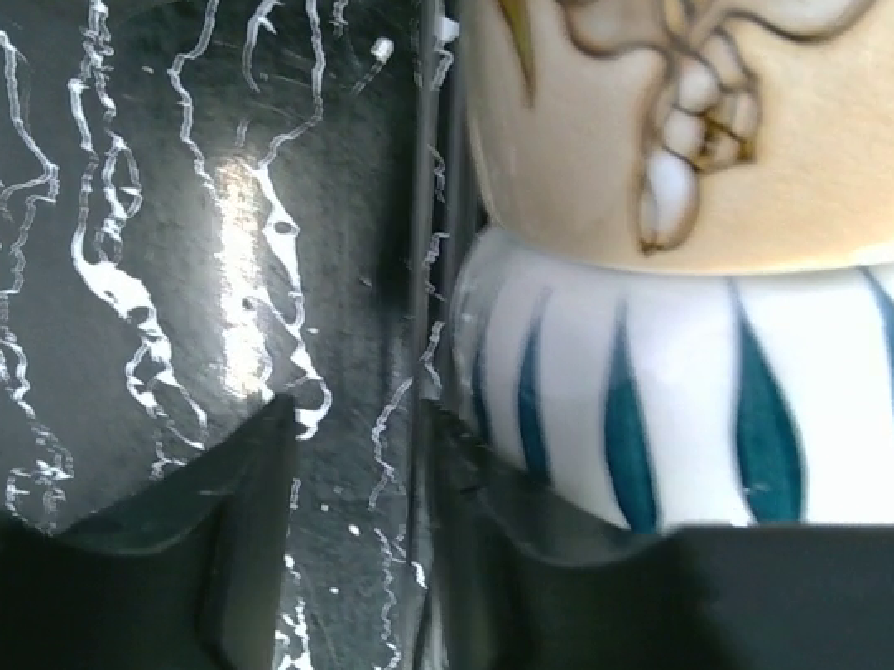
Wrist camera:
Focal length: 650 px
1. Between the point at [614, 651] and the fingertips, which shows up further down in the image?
In the image, the point at [614, 651] appears further down.
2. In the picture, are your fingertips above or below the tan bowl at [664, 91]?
The fingertips appear below the tan bowl at [664, 91] in the picture.
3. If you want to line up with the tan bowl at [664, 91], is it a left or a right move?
Right.
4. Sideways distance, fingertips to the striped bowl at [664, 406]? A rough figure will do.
Probably 4 centimetres right.
